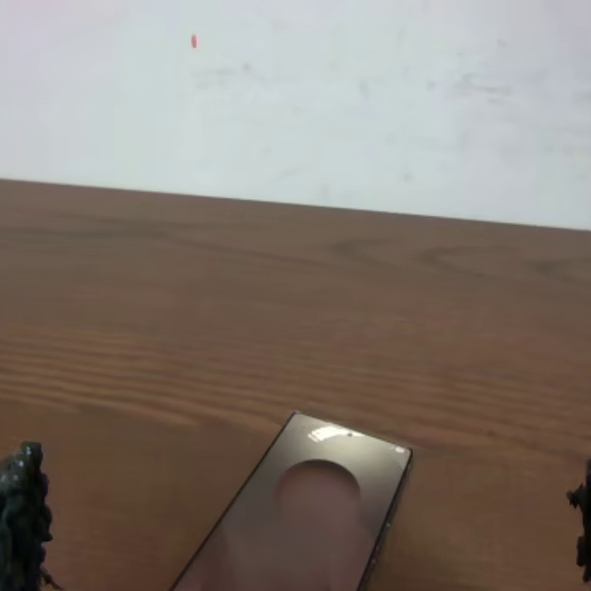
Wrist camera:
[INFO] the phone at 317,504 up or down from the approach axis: down
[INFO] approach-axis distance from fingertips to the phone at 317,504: 12.9cm
